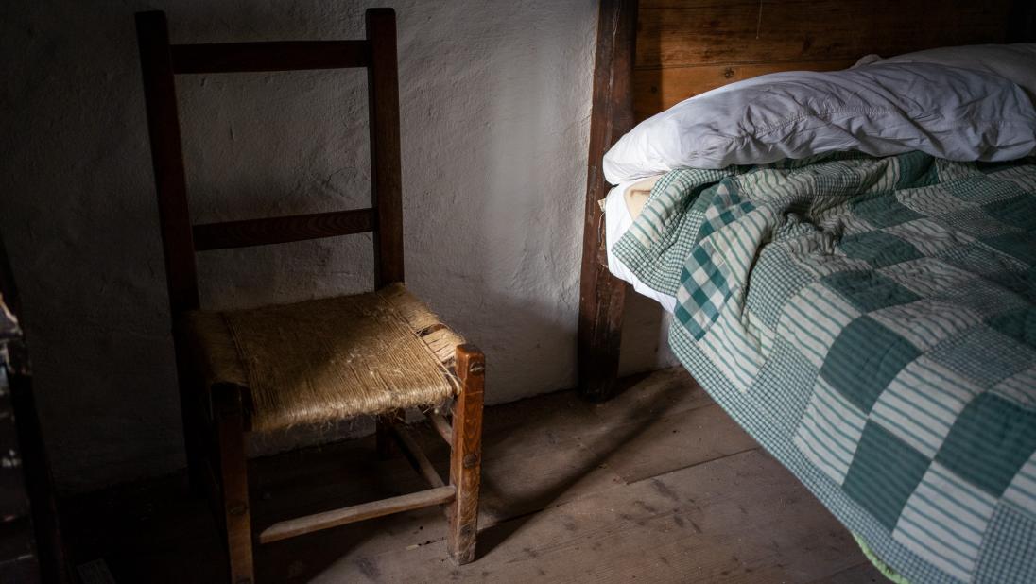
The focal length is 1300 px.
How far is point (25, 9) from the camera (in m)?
1.953
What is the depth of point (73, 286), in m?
2.128
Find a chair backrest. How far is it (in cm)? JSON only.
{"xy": [282, 226], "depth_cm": 209.4}
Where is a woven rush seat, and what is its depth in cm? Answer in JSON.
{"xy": [328, 356], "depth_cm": 198.8}
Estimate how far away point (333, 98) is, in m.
2.212
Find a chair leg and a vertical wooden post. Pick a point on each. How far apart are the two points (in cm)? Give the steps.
Chair leg: pixel (465, 455), depth ~ 202.8 cm
Vertical wooden post: pixel (173, 214), depth ~ 199.9 cm
Offset across the image ~ 58.4 cm
Depth offset = 202.8 - 199.9 = 2.9 cm
Straight-line distance = sqrt(offset across the image**2 + depth offset**2) = sqrt(58.4**2 + 2.9**2) = 58.5 cm
